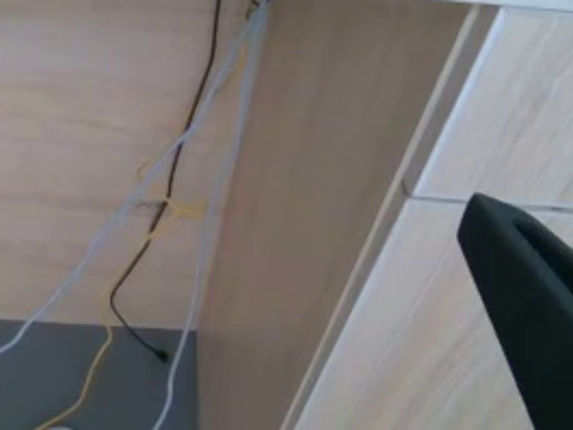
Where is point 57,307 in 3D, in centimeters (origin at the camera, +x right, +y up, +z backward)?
(-42.3, -17.4, -129.2)

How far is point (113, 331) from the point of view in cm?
132.4

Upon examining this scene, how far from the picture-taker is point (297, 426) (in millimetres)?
642

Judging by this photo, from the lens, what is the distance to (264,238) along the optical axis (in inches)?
32.49

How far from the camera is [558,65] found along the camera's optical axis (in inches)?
14.94

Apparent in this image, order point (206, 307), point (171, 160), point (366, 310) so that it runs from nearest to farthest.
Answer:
point (366, 310), point (171, 160), point (206, 307)

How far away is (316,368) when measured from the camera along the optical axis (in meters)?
0.591

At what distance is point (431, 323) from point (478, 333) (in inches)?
1.52

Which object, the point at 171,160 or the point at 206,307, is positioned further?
the point at 206,307

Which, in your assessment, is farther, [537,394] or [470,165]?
[470,165]

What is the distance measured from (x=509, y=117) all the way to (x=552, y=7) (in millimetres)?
60

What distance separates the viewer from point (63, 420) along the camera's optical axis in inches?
46.77

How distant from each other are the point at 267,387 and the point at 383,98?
378 millimetres

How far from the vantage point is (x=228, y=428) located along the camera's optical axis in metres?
0.963

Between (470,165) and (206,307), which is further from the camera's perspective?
(206,307)

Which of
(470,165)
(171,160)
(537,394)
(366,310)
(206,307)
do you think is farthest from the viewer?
(206,307)

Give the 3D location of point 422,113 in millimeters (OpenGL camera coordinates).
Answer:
(74, 57, -433)

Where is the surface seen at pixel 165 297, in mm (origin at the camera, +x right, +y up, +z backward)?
(-218, -150, -1291)

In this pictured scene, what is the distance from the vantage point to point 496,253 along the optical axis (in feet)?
0.445

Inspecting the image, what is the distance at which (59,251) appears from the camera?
118.8 centimetres

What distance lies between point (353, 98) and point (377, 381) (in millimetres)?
219

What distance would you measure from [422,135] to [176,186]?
709 mm

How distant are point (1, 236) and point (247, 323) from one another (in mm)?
516
